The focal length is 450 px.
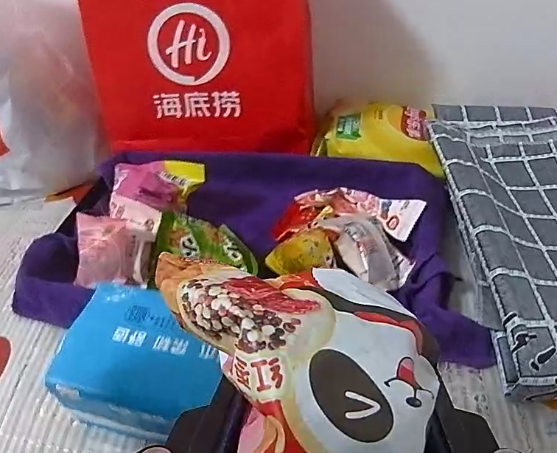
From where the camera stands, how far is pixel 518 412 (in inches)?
9.79

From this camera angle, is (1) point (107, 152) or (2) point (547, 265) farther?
(1) point (107, 152)

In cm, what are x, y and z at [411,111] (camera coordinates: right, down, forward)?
(15.0, -13.4, 49.5)

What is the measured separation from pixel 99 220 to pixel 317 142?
0.24m

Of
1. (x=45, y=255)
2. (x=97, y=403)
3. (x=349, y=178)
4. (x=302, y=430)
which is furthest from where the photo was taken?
(x=349, y=178)

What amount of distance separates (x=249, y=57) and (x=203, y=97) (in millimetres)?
65

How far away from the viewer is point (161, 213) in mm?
328

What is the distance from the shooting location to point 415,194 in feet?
1.32

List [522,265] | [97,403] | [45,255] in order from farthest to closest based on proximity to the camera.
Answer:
[45,255]
[522,265]
[97,403]

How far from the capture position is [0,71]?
38.9 centimetres

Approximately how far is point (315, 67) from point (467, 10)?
0.630 feet

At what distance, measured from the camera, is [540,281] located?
294 millimetres

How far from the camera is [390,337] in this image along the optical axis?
3.48 inches

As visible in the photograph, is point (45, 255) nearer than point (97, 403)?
No

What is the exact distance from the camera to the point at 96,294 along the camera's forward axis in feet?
0.95

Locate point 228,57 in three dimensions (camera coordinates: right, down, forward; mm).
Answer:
(-49, -159, 407)

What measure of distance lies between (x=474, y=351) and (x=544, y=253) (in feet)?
0.37

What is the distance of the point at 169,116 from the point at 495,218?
0.33 meters

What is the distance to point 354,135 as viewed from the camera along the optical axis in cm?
46.2

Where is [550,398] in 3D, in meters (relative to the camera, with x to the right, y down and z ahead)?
(0.175, 0.110, 0.241)

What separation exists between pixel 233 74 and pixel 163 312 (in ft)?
0.81

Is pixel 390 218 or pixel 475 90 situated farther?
pixel 475 90

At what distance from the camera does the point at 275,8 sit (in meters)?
0.37
